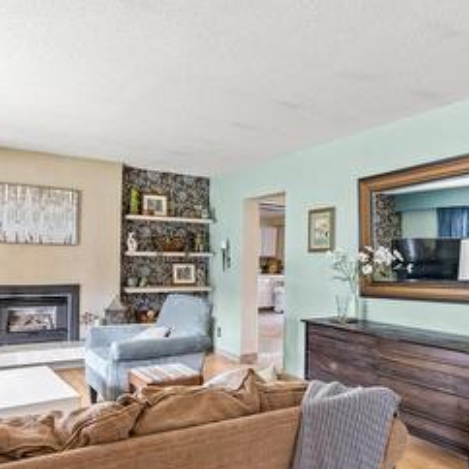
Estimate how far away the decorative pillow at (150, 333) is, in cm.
377.8
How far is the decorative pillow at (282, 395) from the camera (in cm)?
150.5
